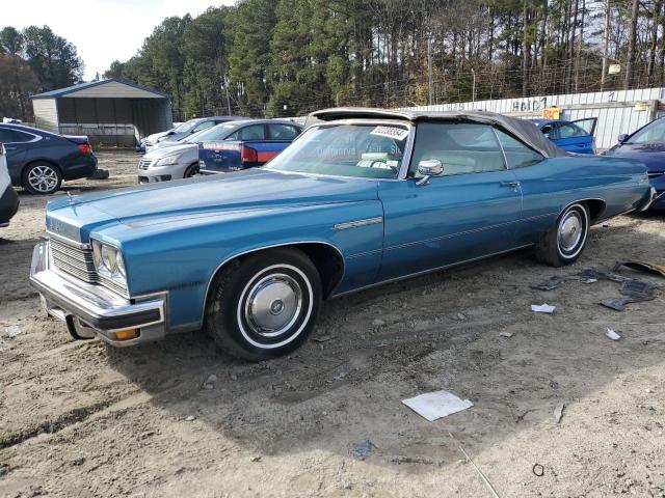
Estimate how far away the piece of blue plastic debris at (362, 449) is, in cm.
248.6
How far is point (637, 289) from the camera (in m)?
4.590
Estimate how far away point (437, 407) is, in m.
2.852
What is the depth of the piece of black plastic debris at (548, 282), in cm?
480.7
